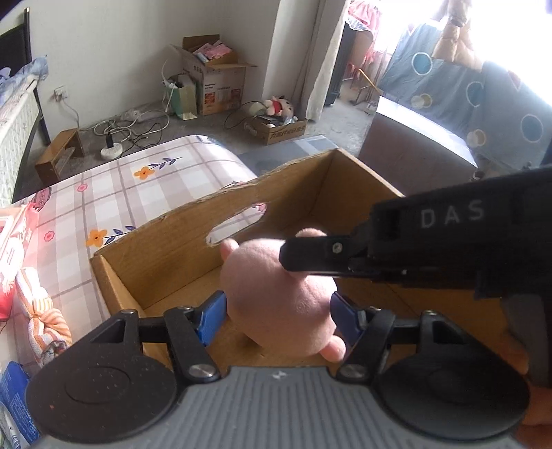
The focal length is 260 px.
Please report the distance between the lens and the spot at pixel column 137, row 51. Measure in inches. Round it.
44 in
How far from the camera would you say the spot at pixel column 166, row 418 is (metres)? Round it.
0.04 m
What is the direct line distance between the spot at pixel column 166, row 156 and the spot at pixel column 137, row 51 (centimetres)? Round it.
140 cm
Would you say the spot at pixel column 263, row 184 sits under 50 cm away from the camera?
Yes
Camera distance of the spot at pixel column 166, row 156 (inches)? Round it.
16 in
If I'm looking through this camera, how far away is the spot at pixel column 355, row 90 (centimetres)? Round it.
207 cm
